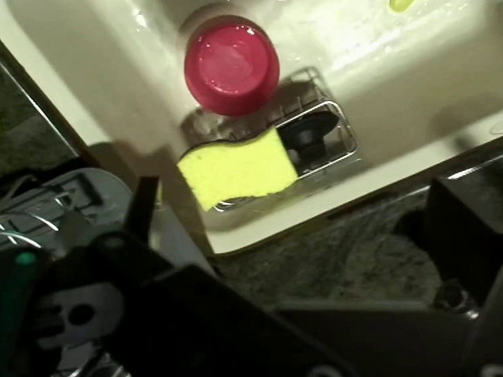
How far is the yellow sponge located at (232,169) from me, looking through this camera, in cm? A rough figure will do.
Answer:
54 cm.
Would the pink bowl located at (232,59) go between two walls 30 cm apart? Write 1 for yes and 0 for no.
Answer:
1
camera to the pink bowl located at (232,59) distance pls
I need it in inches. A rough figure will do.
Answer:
25 in.
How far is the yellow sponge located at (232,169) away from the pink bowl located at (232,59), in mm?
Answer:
175 mm.
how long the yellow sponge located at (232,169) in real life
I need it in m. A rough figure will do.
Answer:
0.11 m.
